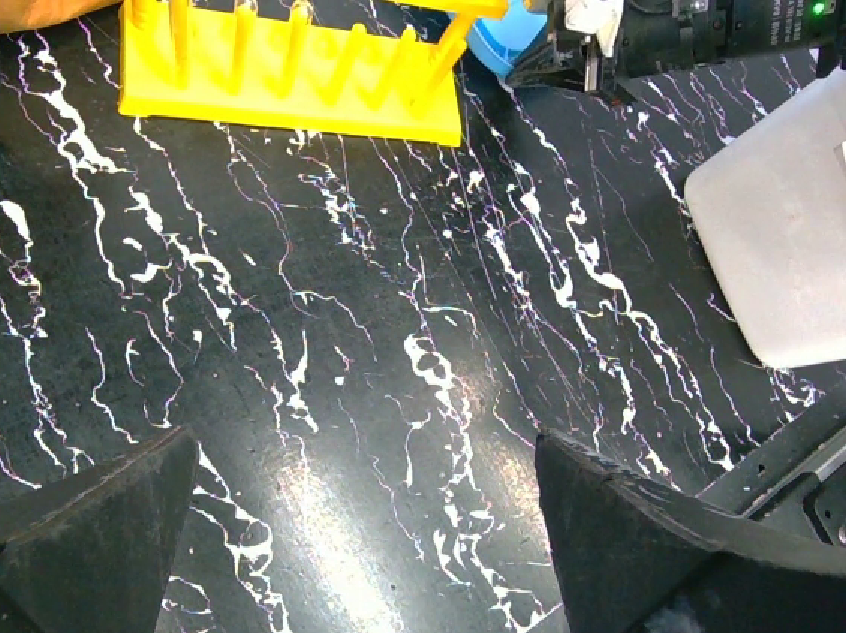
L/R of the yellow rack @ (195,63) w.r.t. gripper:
Left
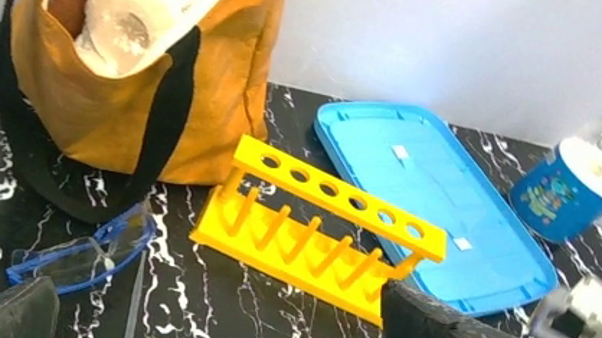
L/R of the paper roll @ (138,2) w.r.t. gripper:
Left
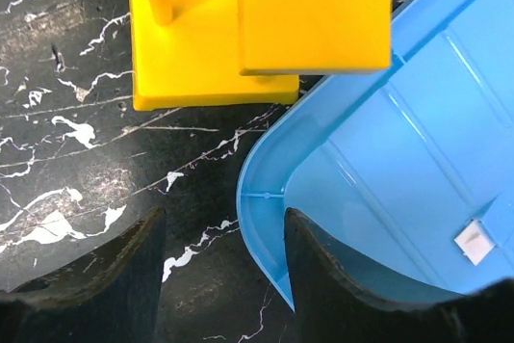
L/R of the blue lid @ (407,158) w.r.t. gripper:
Right
